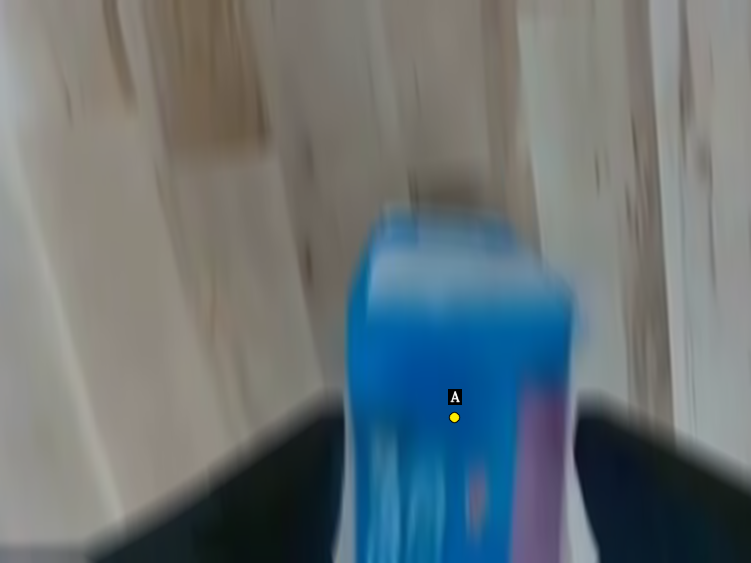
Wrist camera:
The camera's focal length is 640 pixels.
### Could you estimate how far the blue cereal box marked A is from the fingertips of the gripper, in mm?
approx. 5 mm

